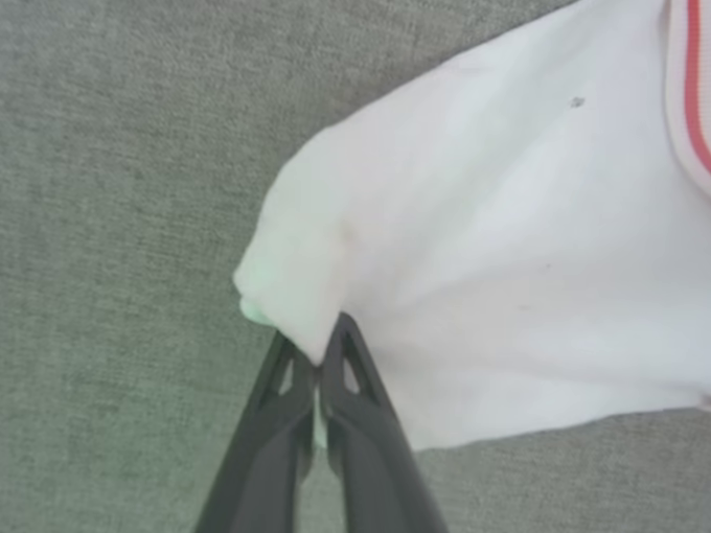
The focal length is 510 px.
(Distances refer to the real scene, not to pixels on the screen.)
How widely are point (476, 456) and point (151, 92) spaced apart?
12.4 centimetres

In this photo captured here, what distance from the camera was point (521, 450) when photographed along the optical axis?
0.142 m

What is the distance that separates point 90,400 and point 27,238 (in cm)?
4.2

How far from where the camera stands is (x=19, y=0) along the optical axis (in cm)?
11.1

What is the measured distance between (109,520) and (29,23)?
0.411ft

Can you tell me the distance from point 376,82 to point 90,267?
0.082m

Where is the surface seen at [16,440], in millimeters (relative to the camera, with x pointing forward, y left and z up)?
(123, 84, -43)

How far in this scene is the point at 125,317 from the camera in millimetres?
122

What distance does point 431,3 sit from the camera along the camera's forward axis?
121 millimetres

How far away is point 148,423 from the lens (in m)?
0.127

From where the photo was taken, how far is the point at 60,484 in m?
0.127

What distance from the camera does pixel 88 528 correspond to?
13.0 centimetres

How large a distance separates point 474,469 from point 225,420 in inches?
2.65

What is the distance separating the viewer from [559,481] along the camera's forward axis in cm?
14.6

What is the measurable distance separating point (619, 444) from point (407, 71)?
4.57 inches

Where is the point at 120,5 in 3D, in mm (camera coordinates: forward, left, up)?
(114, 55, 62)

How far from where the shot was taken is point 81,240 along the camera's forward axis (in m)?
0.119

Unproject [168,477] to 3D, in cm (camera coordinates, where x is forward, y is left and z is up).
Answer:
(13.0, 4.8, -5.4)
